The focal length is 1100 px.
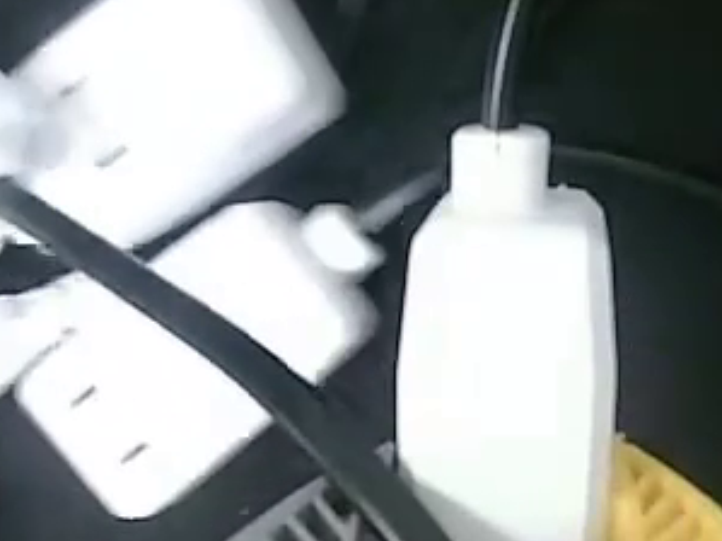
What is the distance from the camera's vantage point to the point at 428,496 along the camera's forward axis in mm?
124

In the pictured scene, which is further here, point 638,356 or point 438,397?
point 638,356

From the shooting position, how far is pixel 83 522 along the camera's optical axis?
199 millimetres

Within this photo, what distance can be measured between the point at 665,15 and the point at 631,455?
7.4 cm

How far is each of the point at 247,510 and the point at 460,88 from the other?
81mm

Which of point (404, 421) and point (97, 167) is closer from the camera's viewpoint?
point (404, 421)

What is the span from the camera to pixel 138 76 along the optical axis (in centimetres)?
16.6

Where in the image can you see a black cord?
(281,387)

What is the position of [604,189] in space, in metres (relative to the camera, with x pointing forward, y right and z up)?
(0.174, 0.039, 0.013)

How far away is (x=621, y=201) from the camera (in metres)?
0.174

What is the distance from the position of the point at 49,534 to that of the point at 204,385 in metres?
0.052

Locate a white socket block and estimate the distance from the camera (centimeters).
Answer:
[501, 397], 12.4 centimeters

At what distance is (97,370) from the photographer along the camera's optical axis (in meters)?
0.173

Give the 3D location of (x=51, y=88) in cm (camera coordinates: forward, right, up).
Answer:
(17.1, -4.5, 2.7)

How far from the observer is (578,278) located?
12.5 centimetres

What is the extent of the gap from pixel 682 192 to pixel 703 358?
0.090 feet

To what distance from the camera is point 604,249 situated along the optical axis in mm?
128

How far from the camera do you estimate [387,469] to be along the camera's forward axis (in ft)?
0.382

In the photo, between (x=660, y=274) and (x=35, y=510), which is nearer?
(x=660, y=274)
